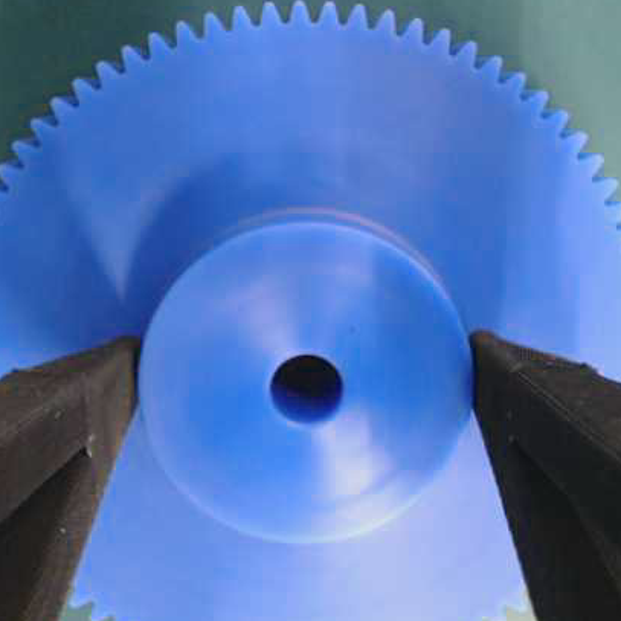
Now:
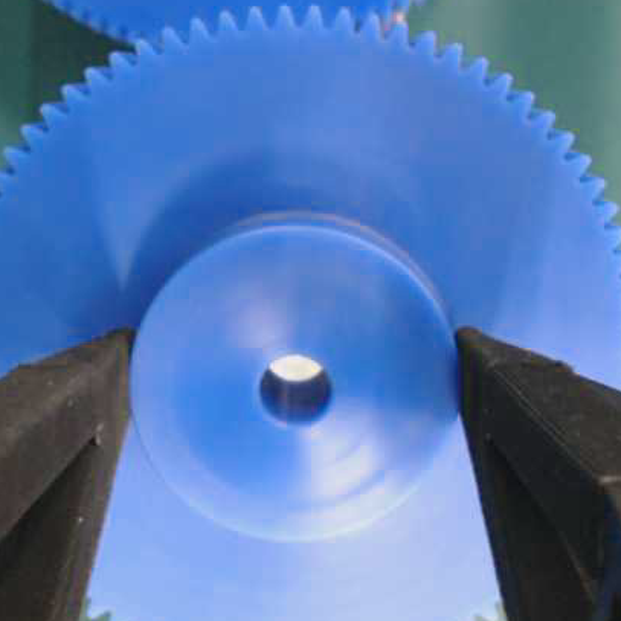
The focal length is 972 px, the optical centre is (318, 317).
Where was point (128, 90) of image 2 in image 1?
moved
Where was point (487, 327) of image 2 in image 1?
moved
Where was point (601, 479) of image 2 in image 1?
on the gripper
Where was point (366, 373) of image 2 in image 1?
moved
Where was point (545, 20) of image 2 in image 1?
out of view
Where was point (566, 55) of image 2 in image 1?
out of view
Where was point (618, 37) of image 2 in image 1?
out of view
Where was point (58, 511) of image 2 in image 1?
on the gripper
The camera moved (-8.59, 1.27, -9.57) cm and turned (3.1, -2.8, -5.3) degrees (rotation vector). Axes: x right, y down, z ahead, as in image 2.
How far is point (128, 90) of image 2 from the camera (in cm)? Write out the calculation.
In image 1: it moved, so can't triangulate
Depth ≈ 16.4 cm
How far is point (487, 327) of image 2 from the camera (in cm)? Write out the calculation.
In image 1: it moved, so can't triangulate
Depth ≈ 17.3 cm
